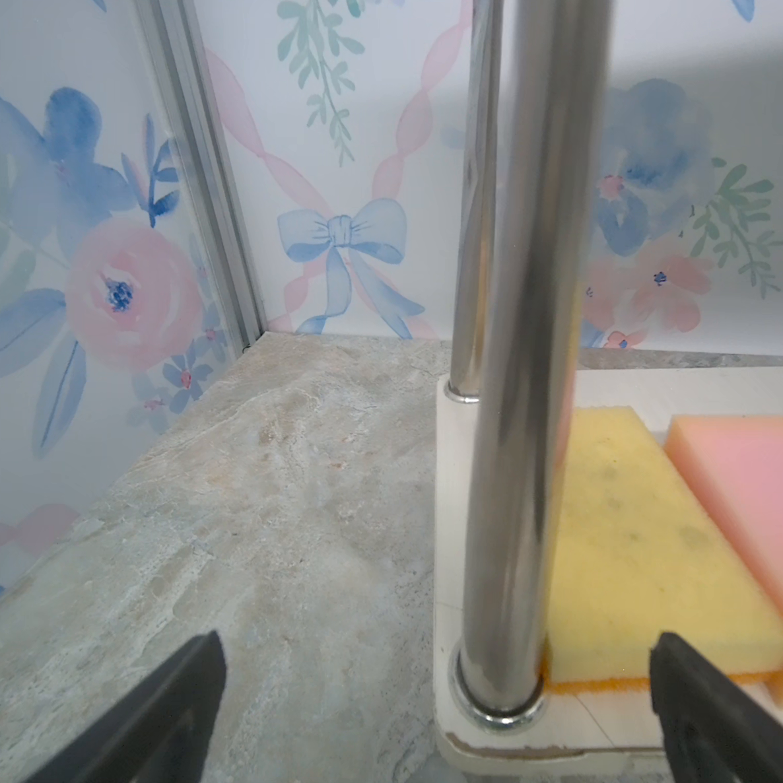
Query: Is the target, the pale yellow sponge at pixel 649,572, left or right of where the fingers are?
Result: right
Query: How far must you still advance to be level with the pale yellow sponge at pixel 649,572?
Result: 4.0 centimeters
